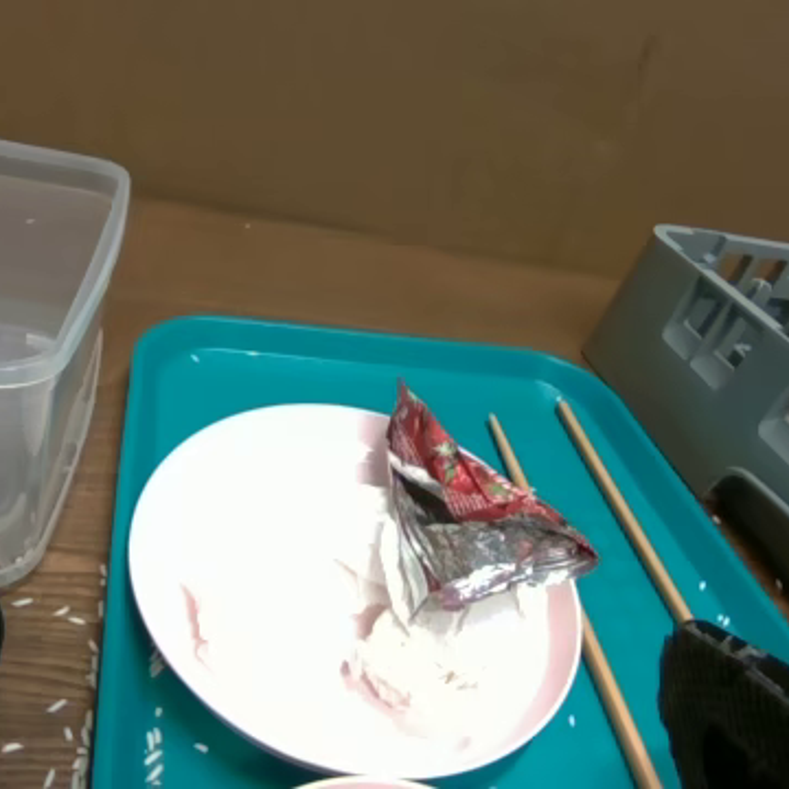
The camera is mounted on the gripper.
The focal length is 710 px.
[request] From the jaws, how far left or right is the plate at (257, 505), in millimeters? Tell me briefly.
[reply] Best guess: 31 mm left.
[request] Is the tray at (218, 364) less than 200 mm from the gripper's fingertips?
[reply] nope
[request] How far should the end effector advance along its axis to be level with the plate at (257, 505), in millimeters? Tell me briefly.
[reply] Estimated 200 mm.
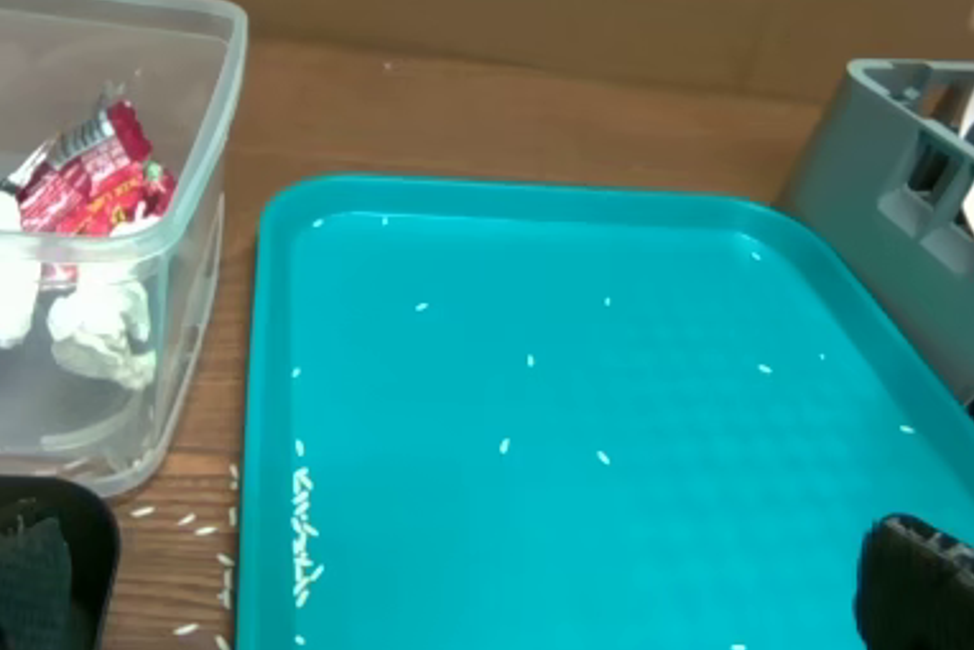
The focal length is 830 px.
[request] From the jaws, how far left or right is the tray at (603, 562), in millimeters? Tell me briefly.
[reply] Best guess: 47 mm right.
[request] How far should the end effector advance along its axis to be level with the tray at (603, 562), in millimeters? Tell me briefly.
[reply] Estimated 136 mm.
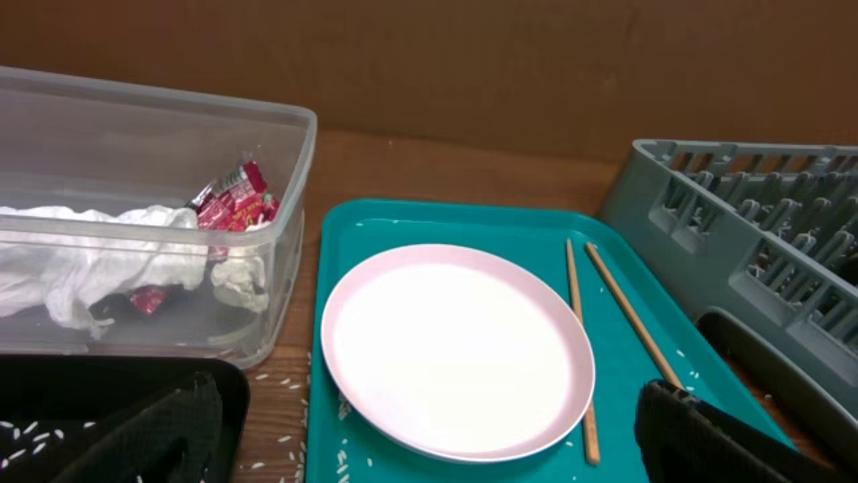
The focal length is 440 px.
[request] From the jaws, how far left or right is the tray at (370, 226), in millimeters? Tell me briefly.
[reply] Best guess: 57 mm left.
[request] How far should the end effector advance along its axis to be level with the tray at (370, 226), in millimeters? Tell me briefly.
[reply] Estimated 310 mm.
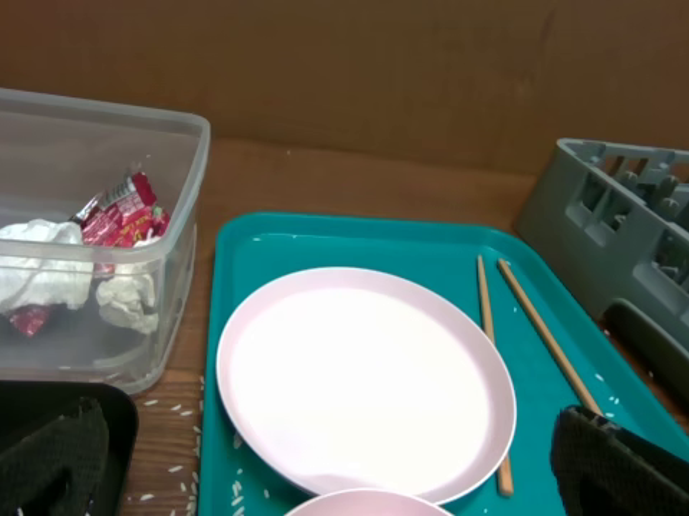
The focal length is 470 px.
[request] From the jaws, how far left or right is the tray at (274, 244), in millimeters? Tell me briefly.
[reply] Best guess: 51 mm left.
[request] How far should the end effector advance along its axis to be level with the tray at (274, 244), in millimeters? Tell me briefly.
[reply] Estimated 308 mm.
